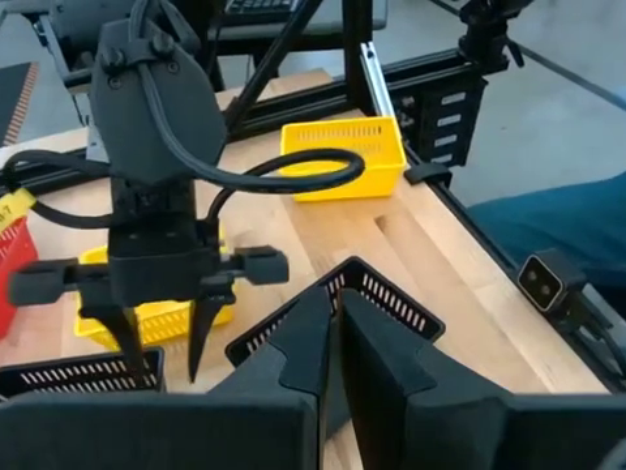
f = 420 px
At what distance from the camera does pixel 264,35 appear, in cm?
84.3 centimeters

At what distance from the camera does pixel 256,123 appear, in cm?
68.4 centimeters

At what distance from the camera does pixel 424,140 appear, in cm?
80.2 centimeters

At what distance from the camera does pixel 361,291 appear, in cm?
42.1 centimeters

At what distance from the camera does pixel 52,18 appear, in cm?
23.9 centimeters

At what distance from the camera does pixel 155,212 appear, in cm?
26.2 centimeters

